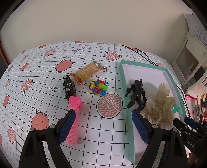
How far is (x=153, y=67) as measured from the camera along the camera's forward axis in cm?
26.3

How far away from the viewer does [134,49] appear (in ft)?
1.222

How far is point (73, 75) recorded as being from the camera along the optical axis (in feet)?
0.713

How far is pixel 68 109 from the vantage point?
7.01 inches

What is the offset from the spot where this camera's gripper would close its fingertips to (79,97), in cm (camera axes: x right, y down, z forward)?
(-5.1, -1.5, 3.5)

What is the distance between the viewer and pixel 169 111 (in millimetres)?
134

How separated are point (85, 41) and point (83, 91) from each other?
0.320 meters

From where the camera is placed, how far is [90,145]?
0.137 m

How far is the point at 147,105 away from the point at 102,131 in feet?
0.388

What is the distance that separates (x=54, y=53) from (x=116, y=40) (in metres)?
0.349

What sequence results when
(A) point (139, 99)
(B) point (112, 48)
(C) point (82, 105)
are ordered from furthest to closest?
(B) point (112, 48) > (C) point (82, 105) > (A) point (139, 99)

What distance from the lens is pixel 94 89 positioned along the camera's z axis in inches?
7.08

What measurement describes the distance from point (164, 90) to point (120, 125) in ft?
0.466

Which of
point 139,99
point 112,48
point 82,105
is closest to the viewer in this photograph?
point 139,99

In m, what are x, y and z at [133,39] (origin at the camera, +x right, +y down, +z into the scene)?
(0.177, -0.288, 0.373)

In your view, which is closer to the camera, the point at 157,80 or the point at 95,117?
the point at 95,117

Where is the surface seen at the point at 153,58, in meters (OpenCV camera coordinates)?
(0.280, -0.169, 0.350)

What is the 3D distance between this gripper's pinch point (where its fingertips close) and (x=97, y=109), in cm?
5.8

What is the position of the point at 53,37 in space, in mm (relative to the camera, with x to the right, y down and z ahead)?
(-343, -353, 382)

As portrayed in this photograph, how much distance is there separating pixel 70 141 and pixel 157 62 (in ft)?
1.540

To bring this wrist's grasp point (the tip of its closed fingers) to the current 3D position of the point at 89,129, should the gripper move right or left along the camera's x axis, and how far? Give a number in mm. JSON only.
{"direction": "left", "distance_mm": 29}

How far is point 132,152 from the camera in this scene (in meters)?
0.111

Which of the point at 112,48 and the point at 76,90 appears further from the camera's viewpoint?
the point at 112,48

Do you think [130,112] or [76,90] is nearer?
[130,112]

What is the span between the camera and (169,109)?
0.134 metres

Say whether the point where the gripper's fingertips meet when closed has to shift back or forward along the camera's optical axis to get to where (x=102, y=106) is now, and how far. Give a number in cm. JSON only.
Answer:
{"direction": "forward", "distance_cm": 6.0}

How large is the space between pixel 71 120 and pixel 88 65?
0.592 ft
